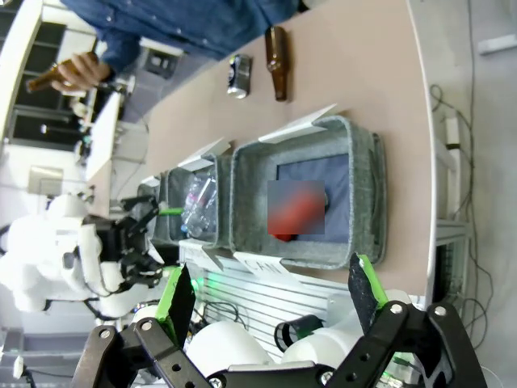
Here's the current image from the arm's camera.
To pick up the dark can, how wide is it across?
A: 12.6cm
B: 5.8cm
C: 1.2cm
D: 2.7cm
B
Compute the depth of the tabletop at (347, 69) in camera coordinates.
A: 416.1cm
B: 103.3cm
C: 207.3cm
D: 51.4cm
D
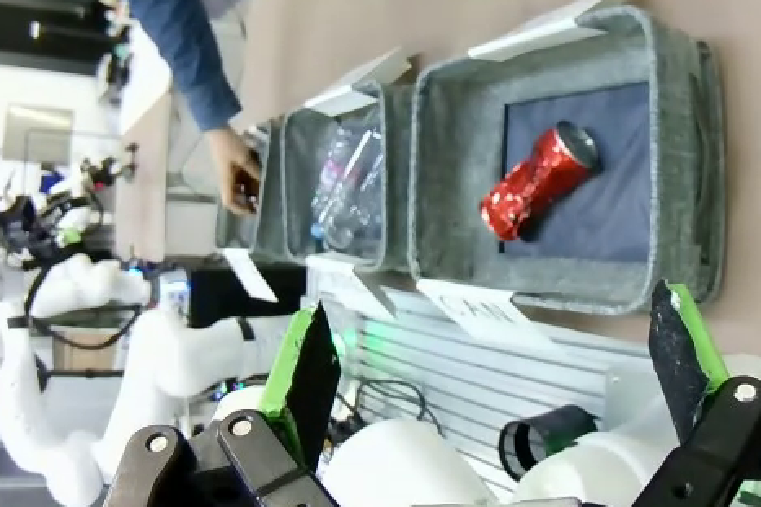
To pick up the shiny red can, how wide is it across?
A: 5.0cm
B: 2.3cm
A
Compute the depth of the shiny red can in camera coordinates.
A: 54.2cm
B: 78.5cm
A
